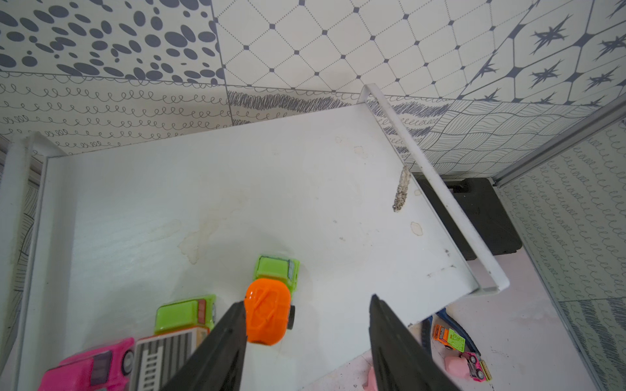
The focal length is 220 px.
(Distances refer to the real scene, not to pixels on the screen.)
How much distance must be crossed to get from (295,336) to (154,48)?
13.79 inches

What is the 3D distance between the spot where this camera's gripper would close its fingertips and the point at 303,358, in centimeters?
6.3

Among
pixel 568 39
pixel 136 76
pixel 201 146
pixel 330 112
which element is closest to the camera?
pixel 201 146

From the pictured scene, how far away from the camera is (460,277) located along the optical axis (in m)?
0.176

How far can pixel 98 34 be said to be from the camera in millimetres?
262

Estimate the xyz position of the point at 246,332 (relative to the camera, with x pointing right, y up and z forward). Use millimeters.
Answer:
(-28, -60, 99)

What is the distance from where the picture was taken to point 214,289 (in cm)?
14.6

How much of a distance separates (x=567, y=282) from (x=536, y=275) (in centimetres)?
9.4

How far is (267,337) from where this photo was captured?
11.0 centimetres

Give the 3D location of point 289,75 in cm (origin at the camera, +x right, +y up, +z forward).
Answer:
(-2.9, 16.4, 33.5)

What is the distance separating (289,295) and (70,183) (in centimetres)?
18.0

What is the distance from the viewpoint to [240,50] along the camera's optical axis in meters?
0.296

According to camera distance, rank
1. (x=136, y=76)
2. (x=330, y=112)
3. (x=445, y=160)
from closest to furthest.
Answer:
1. (x=330, y=112)
2. (x=136, y=76)
3. (x=445, y=160)

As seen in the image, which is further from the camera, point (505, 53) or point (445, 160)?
point (445, 160)

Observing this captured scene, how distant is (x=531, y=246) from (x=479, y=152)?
1.098 feet

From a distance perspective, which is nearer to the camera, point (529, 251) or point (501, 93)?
point (501, 93)

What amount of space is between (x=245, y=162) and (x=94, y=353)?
0.455 ft

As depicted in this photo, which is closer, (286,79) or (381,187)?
(381,187)

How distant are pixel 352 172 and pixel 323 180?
0.098 ft

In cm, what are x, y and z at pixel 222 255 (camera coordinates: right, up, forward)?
(-6.1, -4.3, 15.6)

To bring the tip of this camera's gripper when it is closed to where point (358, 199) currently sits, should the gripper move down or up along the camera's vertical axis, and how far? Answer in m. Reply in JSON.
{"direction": "up", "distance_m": 0.042}

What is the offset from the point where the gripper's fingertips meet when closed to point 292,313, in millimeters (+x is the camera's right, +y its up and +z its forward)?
(-10, -21, 41)

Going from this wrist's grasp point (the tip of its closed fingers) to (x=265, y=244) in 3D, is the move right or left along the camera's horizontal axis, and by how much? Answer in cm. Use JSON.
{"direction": "left", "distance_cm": 3.2}

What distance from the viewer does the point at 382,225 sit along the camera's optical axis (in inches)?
7.33

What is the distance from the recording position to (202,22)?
0.265 meters

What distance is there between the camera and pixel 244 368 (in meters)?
0.130

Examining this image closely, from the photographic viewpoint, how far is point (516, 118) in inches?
19.05
